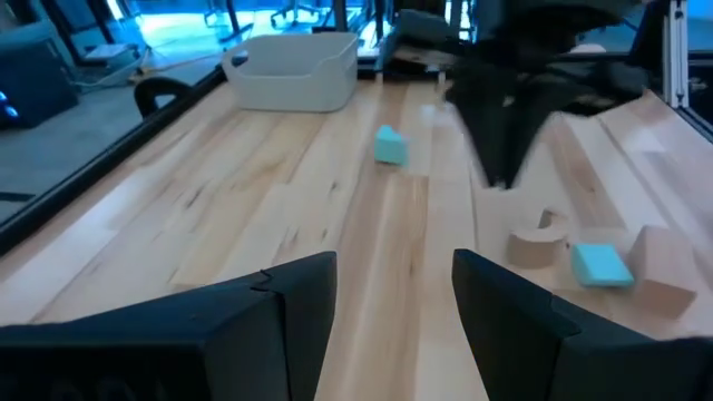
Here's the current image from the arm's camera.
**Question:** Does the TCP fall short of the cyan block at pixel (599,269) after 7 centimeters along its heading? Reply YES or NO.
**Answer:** YES.

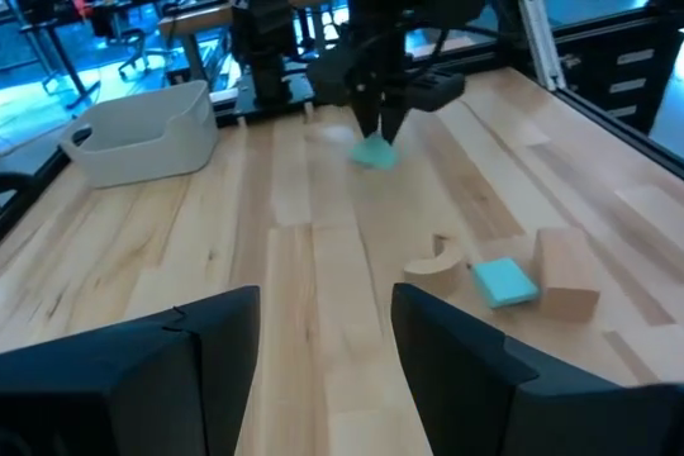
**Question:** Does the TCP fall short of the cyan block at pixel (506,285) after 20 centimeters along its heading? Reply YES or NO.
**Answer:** NO.

